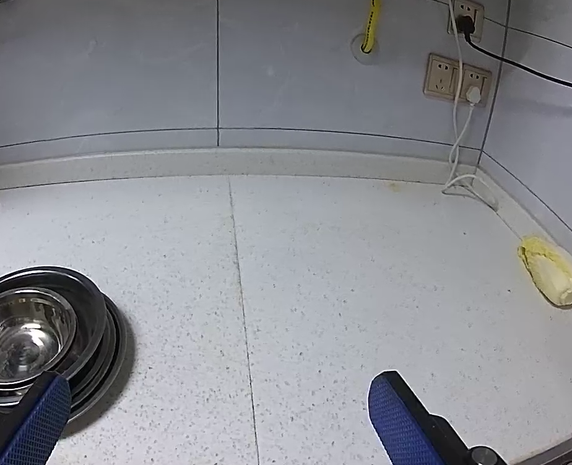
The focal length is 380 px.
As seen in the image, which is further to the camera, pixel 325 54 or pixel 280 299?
pixel 325 54

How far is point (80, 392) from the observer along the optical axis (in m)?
0.273

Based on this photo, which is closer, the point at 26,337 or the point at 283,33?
the point at 26,337

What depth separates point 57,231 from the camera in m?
0.511

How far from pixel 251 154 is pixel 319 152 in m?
0.131

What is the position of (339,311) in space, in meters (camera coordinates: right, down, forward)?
(0.064, 0.091, 0.439)

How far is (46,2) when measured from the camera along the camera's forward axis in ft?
1.515

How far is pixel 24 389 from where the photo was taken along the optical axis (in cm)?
24.8

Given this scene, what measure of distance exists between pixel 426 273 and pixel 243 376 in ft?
1.022

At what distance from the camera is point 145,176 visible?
67.3 cm

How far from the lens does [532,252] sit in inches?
21.98

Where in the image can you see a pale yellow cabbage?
(551, 280)

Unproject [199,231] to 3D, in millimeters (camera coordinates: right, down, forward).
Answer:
(-125, -1, 542)

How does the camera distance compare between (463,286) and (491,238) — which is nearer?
(463,286)

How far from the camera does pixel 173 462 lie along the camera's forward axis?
0.856 ft

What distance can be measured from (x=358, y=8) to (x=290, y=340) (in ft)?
1.839

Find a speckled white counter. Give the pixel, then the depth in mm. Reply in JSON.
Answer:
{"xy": [337, 286], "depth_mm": 476}

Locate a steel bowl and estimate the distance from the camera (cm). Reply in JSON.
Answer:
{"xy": [15, 336], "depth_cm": 32.0}

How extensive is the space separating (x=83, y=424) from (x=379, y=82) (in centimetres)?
70.4

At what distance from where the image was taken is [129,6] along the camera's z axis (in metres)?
0.510
